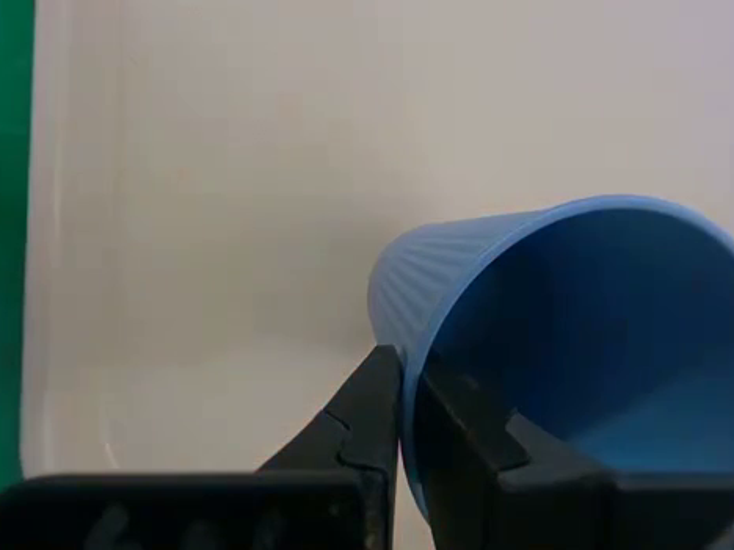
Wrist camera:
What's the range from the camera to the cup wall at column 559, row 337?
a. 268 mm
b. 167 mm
b.
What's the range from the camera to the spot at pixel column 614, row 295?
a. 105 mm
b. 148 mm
b.
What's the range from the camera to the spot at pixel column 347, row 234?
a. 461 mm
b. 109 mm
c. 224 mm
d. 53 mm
c.
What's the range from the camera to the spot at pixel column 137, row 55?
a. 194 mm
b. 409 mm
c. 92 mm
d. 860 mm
a.
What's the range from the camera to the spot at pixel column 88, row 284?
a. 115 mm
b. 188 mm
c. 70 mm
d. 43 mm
b.
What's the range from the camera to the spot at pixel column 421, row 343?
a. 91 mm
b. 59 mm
a.
